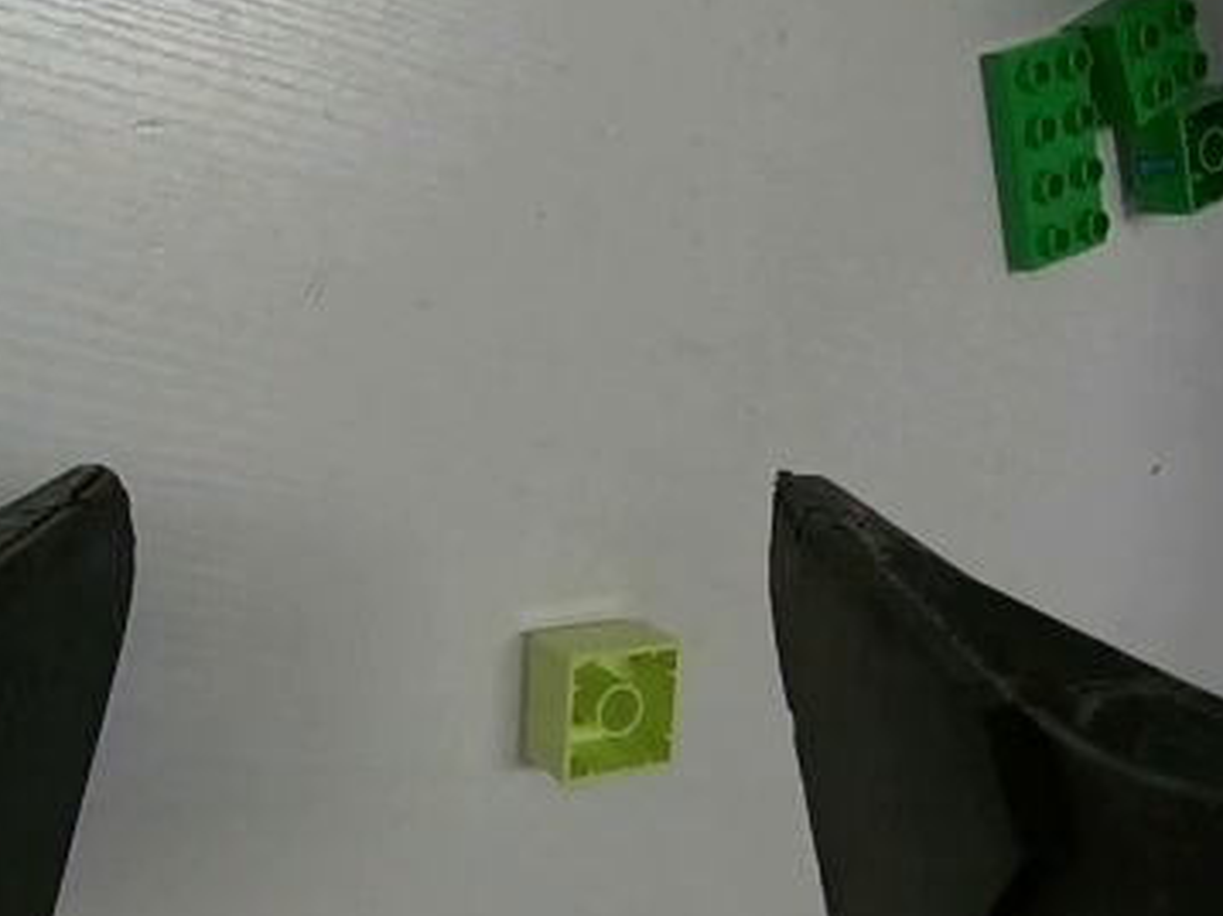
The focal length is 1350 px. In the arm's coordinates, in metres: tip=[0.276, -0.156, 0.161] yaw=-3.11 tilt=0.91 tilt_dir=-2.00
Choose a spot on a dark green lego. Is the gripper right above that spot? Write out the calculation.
Dark green lego: at (1190, 158)
Spot straight below the gripper: (117, 371)
Error right in the picture ≈ 0.307 m
Error up in the picture ≈ 0.049 m
Picture right, in the arm's axes = (cos(yaw), sin(yaw)) = (cos(-3.11), sin(-3.11)) = (-1.000, -0.032)
Picture up, in the arm's axes = (-sin(yaw), cos(yaw)) = (0.032, -1.000)
Move = error right × picture right + error up × picture up = 0.307 × (-1.000, -0.032) + 0.049 × (0.032, -1.000) = (-0.305, -0.059) m
Target = tip + move = (0.276, -0.156) + (-0.305, -0.059) = (-0.029, -0.215) m
Distance to move = √((-0.305)² + (-0.059)²) = 0.311 m
Lined up (within 0.02 m)? 0.311 ≥ 0.02, so no
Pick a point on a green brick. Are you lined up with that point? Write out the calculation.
Green brick: at (1040, 97)
Spot straight below the gripper: (117, 371)
Error right in the picture ≈ 0.253 m
Error up in the picture ≈ 0.065 m
Picture right, in the arm's axes = (cos(yaw), sin(yaw)) = (cos(-3.11), sin(-3.11)) = (-1.000, -0.032)
Picture up, in the arm's axes = (-sin(yaw), cos(yaw)) = (0.032, -1.000)
Move = error right × picture right + error up × picture up = 0.253 × (-1.000, -0.032) + 0.065 × (0.032, -1.000) = (-0.251, -0.073) m
Target = tip + move = (0.276, -0.156) + (-0.251, -0.073) = (0.025, -0.229) m
Distance to move = √((-0.251)² + (-0.073)²) = 0.261 m
Lined up (within 0.02 m)? 0.261 ≥ 0.02, so no
